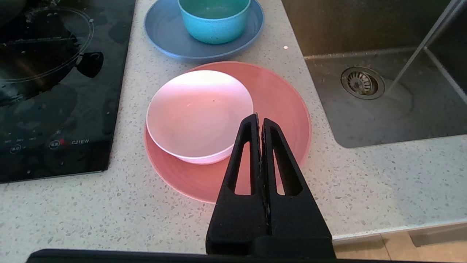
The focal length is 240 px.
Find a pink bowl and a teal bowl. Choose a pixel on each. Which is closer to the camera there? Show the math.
Pink bowl: at (201, 103), depth ≈ 30.5 cm
Teal bowl: at (221, 27), depth ≈ 35.8 cm
Depths: 30.5 < 35.8
Closer to the camera: pink bowl
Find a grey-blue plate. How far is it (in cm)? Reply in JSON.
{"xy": [172, 40], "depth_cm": 39.4}
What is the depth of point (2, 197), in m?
0.28
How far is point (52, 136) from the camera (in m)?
0.31
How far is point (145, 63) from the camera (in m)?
0.37
